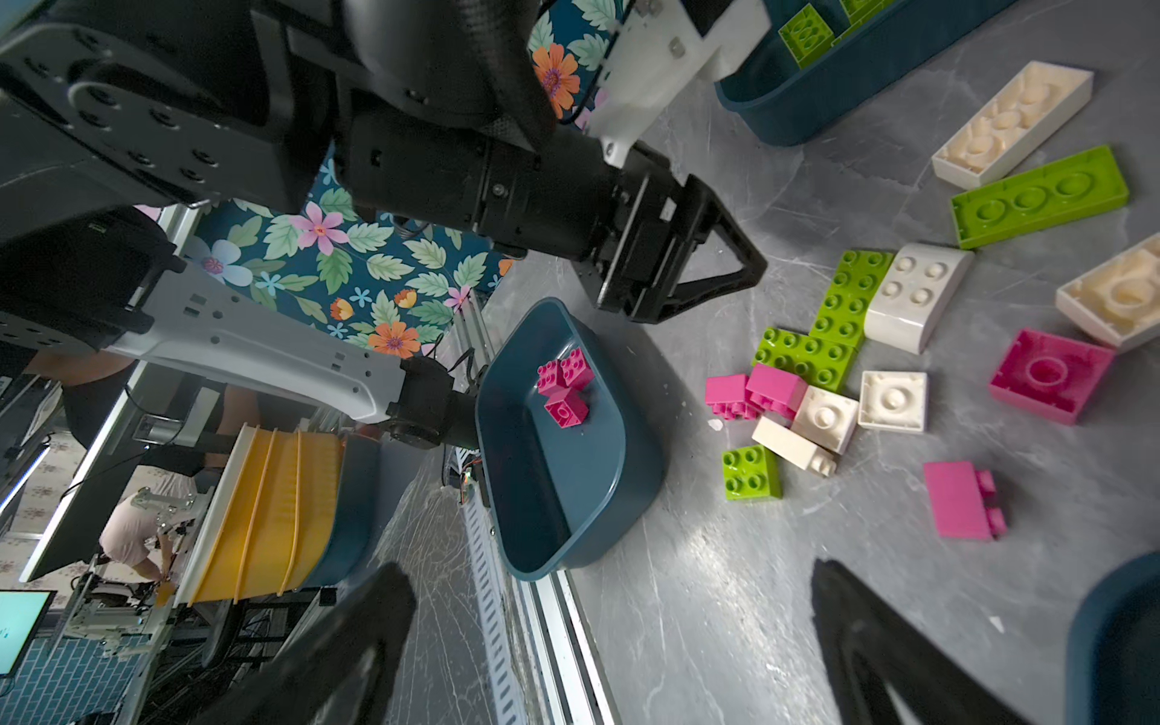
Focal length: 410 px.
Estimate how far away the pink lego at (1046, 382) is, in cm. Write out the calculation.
Real size ≈ 3.6 cm
Opposite edges: (1035, 413), (1064, 338)
Apparent size = √((1064 − 1035)² + (413 − 338)²) = 80 px
Depth = focal length × real size ÷ apparent size = 410 × 3.6 ÷ 80 = 18.4 cm
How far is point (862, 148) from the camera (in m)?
0.314
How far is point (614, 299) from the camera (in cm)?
19.2
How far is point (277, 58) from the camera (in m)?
0.121
